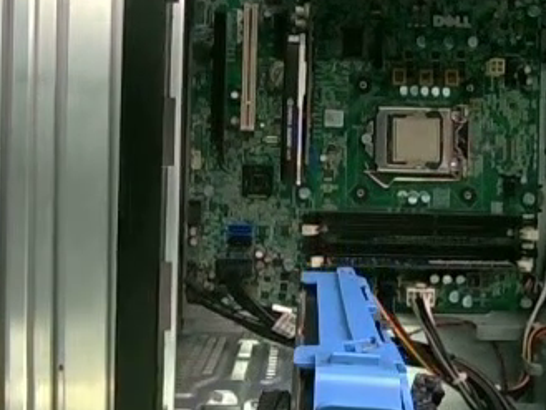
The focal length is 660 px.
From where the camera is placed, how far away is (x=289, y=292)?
0.459m

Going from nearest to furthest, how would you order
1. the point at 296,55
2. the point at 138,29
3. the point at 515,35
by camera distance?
the point at 138,29, the point at 296,55, the point at 515,35

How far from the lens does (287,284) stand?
1.504ft

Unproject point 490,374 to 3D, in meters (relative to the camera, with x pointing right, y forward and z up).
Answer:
(0.155, 0.467, -0.120)

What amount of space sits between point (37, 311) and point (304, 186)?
21.3cm

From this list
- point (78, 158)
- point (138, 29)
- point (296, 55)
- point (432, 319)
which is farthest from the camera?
point (78, 158)

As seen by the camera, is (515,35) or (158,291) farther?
(515,35)

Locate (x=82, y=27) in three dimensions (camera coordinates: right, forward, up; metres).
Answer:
(-0.137, 0.470, 0.128)

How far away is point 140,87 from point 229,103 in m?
0.157

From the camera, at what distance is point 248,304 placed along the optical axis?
15.78 inches

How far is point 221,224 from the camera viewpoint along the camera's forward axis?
1.503ft

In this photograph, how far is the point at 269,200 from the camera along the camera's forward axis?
1.498ft

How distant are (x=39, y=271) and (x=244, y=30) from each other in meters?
0.226

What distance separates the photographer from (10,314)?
0.486 m

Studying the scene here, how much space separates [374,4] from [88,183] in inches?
9.41

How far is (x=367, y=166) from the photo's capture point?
0.452 meters

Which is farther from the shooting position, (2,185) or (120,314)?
(2,185)

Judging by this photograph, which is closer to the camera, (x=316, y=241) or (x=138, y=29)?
(x=138, y=29)

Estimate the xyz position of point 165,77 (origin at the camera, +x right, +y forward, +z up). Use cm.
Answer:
(-4.9, 29.9, 5.8)

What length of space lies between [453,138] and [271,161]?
0.417ft

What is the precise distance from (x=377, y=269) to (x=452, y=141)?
0.334 feet

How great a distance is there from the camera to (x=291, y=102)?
1.253 ft

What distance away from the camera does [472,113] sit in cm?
44.8
